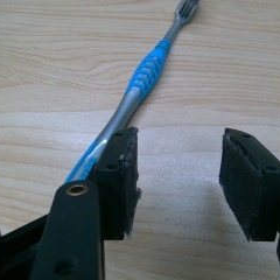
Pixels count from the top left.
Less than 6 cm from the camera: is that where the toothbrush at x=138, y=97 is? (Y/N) N
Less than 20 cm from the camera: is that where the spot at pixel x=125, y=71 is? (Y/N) Y
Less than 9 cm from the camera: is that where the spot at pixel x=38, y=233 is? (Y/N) Y
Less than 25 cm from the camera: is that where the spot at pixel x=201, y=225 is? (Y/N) Y
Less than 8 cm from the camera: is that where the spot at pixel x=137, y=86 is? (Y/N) N
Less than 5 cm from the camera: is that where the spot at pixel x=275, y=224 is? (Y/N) N
